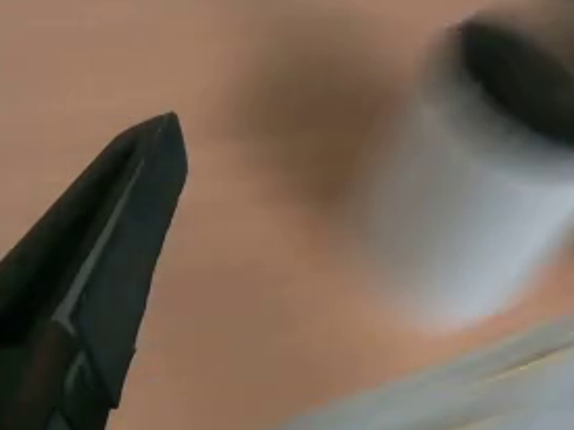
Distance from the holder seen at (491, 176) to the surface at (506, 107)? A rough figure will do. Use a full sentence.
As the crow flies, the surface at (506, 107) to the holder seen at (491, 176) is 5 centimetres.
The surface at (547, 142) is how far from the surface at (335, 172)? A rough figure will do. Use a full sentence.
Between the surface at (335, 172) and the surface at (547, 142), the distance is 22 centimetres.
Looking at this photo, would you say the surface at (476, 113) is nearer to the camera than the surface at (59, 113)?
Yes
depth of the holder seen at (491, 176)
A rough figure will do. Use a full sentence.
The distance from the camera to the holder seen at (491, 176) is 38 centimetres.
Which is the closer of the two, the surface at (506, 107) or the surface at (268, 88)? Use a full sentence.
Between the surface at (506, 107) and the surface at (268, 88), the one that comes first in depth is the surface at (506, 107).
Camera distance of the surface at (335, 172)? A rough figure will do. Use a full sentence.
The distance from the camera to the surface at (335, 172) is 58 centimetres.
